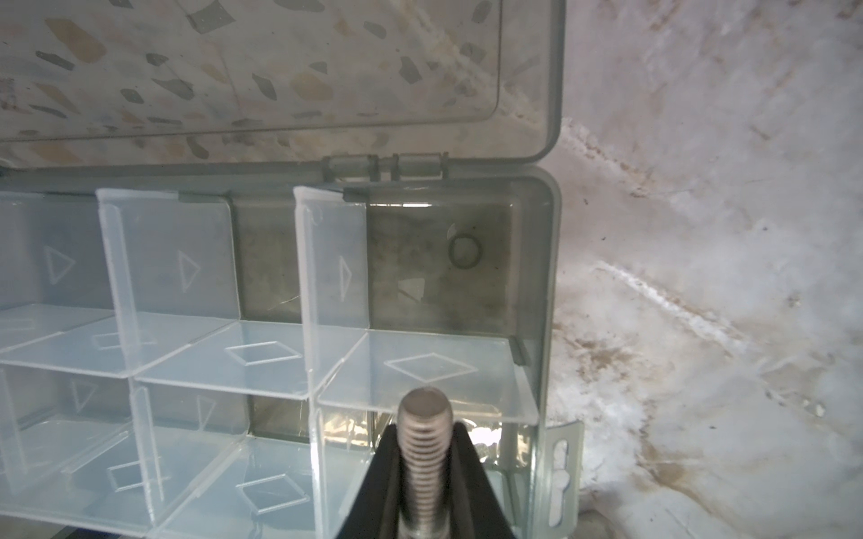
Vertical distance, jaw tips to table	5.7 cm
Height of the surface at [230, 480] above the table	1.9 cm
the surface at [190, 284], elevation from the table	3.0 cm
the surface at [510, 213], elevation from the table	0.0 cm
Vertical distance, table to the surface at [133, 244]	5.2 cm
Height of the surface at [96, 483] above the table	3.5 cm
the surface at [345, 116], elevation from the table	0.0 cm
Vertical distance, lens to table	14.1 cm
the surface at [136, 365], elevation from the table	5.3 cm
